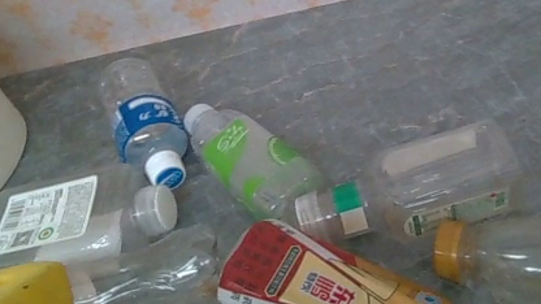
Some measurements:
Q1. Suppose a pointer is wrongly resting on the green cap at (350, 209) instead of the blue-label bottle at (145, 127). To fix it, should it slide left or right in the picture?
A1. left

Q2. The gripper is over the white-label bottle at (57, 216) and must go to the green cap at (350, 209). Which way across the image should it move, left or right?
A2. right

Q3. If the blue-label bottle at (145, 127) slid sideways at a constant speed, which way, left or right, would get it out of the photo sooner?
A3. left

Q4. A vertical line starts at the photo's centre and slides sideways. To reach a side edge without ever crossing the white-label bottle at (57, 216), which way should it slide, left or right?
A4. right

